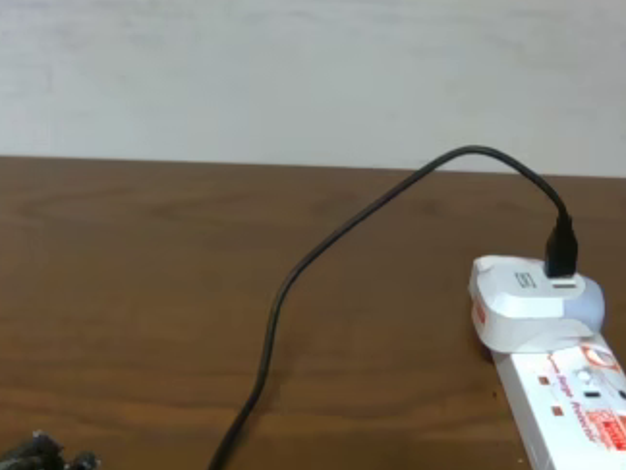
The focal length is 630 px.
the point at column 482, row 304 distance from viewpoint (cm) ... 34
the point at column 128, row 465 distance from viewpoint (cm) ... 30
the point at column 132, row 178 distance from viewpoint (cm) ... 59
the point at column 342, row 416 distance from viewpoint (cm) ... 33
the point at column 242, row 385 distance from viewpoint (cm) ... 35
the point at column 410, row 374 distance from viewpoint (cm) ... 35
